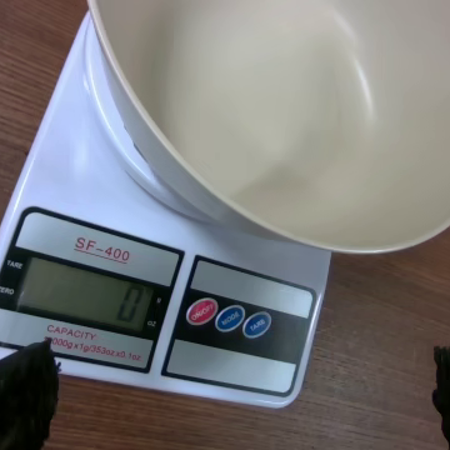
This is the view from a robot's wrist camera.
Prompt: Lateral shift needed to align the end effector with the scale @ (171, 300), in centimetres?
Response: 3.6 centimetres left

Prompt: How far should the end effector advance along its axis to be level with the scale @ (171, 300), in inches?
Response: Roughly 3.1 inches

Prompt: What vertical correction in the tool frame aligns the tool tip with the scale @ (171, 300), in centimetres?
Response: 3.8 centimetres down

